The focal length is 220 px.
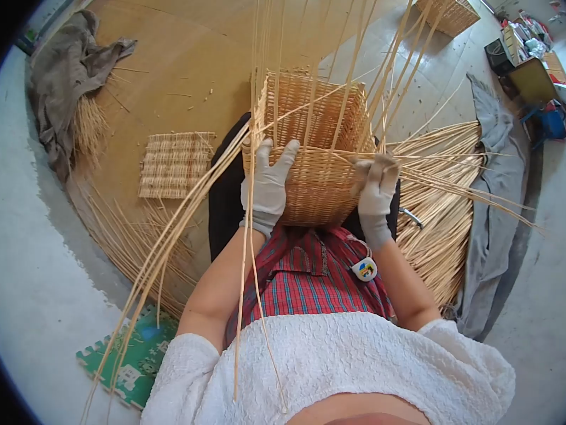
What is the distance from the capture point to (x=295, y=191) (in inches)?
20.97

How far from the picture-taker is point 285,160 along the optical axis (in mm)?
384

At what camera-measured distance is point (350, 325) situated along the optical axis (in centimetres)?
24.7

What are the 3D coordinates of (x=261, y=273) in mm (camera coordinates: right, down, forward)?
(-48, 133, 461)

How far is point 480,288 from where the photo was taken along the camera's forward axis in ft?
2.584

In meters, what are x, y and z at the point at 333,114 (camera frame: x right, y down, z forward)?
(0.158, -0.315, 0.635)

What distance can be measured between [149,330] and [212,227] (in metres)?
0.522

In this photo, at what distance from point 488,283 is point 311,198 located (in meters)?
1.265

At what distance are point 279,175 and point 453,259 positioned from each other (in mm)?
970

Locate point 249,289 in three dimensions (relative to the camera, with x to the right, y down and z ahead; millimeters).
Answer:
(-75, 166, 447)

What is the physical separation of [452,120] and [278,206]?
3.723ft

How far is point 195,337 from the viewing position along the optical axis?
253 millimetres

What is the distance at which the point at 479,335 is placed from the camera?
2.262ft

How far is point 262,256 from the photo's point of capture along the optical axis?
0.478 metres

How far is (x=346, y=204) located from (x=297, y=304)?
0.997 ft

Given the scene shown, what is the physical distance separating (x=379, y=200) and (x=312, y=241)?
213 mm

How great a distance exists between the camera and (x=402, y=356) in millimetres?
186

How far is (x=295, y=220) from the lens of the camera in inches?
25.70
